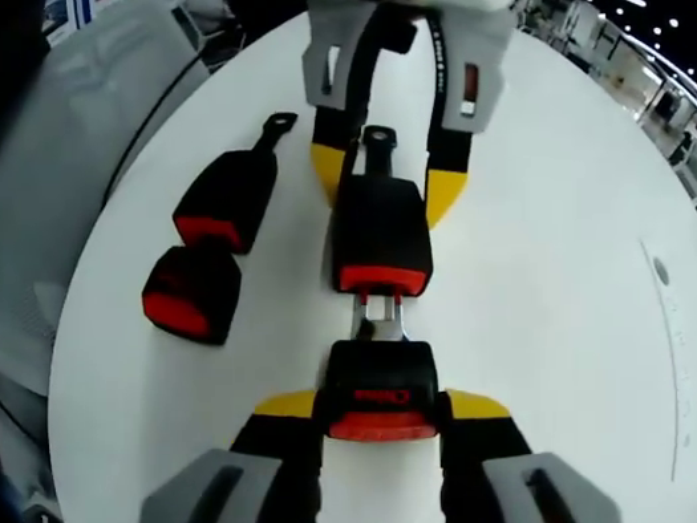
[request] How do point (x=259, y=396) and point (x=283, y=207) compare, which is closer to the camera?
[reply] Point (x=259, y=396)
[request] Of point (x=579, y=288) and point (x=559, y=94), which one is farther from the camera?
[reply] Point (x=559, y=94)
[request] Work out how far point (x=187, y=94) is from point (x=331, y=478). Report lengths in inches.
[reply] 17.1 inches
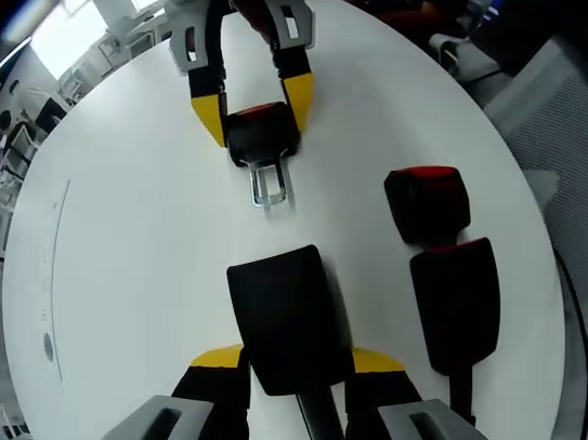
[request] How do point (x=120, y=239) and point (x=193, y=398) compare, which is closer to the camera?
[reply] Point (x=193, y=398)
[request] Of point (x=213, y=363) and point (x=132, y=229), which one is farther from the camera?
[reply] Point (x=132, y=229)
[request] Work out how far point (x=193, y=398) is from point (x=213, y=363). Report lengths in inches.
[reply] 0.9 inches
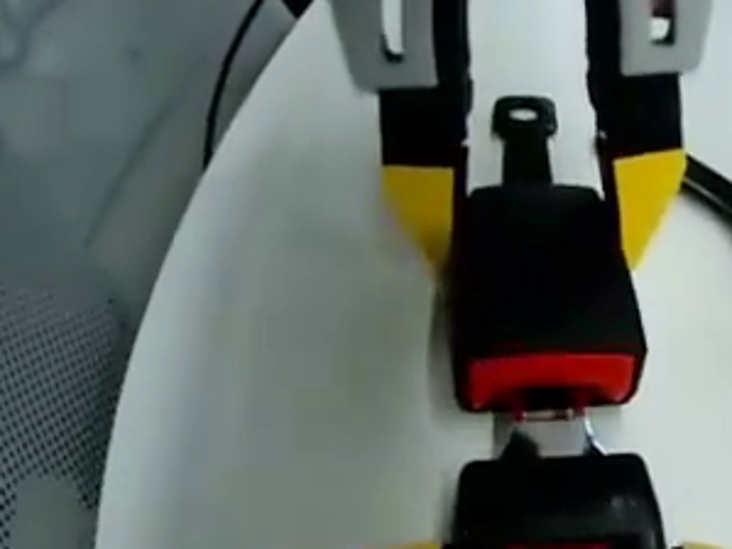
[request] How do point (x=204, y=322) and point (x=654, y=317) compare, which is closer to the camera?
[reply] Point (x=654, y=317)
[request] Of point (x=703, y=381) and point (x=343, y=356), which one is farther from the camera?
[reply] Point (x=343, y=356)
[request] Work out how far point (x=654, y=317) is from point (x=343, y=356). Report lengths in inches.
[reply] 3.9 inches
